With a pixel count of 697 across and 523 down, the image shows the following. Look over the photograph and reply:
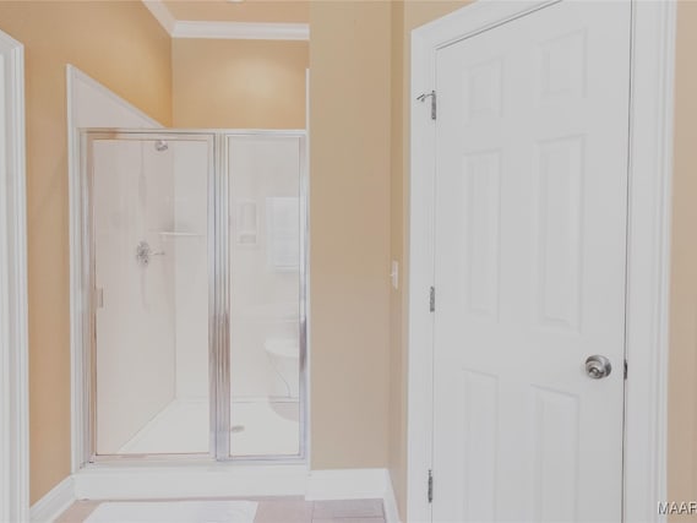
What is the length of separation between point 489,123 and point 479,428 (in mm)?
1056

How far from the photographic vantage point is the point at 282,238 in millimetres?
2388

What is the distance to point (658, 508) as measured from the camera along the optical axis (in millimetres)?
1063

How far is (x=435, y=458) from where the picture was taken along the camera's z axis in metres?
1.57

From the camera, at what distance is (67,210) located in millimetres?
1981

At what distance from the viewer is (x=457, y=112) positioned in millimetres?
1464

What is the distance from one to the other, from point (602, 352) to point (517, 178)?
57 centimetres

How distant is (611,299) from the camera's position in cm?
114

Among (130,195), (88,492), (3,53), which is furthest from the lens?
(130,195)

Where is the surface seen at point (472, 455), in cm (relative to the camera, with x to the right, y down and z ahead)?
(44, 69, 147)

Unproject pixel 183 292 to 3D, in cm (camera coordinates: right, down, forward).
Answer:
(-111, 20, 272)

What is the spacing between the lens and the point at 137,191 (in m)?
2.45

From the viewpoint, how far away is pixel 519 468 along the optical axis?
1.35 m

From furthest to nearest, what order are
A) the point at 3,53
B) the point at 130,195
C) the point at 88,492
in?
the point at 130,195
the point at 88,492
the point at 3,53

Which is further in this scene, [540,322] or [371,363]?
[371,363]

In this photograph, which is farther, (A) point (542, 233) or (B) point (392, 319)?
(B) point (392, 319)

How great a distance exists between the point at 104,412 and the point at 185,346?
1.99 ft

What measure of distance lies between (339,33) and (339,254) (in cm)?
105

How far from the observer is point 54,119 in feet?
6.14

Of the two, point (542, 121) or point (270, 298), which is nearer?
point (542, 121)

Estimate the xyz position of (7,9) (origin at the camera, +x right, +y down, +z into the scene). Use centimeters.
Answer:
(-132, -98, 157)

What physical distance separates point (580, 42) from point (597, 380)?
38.1 inches

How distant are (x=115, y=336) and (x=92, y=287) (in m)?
0.37
